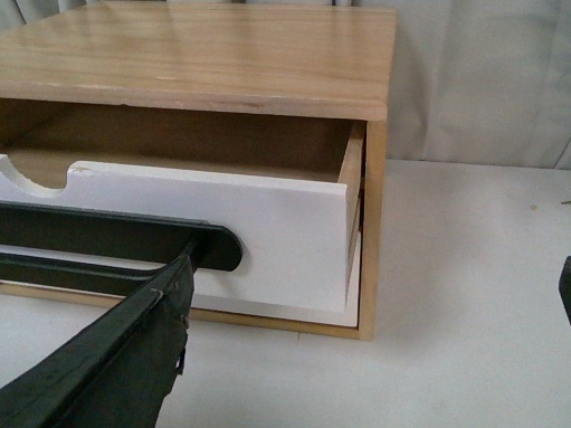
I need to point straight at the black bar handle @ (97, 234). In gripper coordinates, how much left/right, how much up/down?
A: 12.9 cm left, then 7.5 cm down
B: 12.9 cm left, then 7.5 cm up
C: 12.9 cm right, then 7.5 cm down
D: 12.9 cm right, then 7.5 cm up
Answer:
A
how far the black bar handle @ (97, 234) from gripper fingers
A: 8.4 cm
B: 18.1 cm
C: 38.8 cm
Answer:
B
